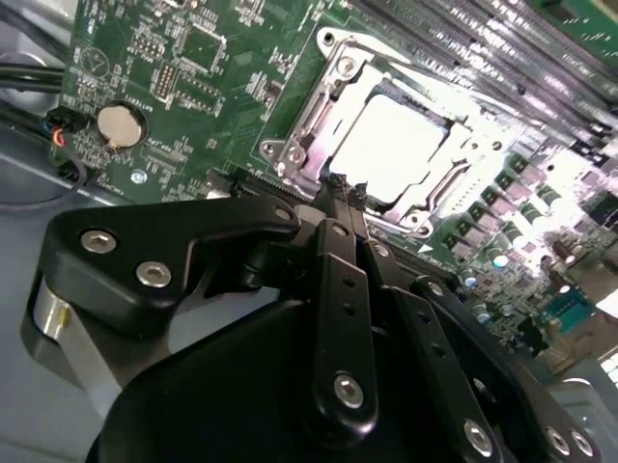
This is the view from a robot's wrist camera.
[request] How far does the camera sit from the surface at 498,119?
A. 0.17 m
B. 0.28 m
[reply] A
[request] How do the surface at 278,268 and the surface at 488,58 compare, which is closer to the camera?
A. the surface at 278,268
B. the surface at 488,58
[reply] A
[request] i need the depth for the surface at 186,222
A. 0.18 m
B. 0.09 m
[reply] B
